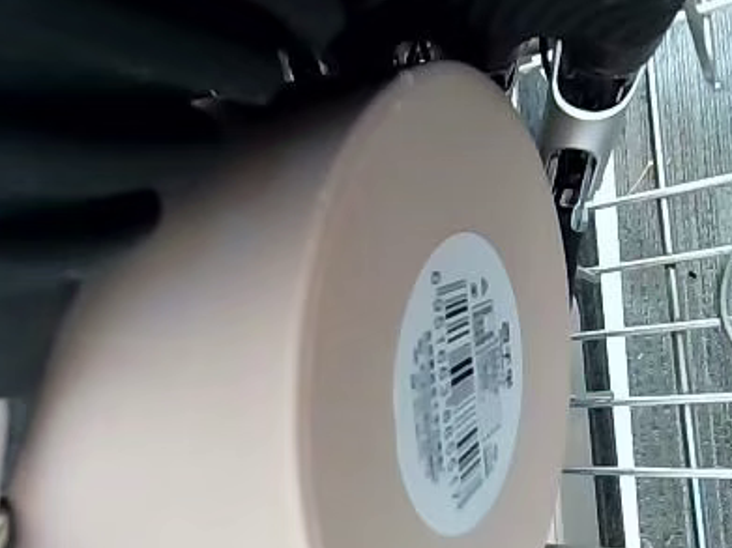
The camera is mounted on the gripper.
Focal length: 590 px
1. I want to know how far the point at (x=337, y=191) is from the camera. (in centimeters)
Depth: 6.4 cm.
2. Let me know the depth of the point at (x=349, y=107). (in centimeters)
I'd estimate 7.0 cm.
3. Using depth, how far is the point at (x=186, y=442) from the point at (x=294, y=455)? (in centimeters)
Looks like 1.3 cm.
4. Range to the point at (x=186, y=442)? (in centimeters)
The camera is 6.3 cm from the point at (x=186, y=442).
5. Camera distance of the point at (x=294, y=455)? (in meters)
Maybe 0.058 m.
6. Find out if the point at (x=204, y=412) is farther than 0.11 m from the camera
No.
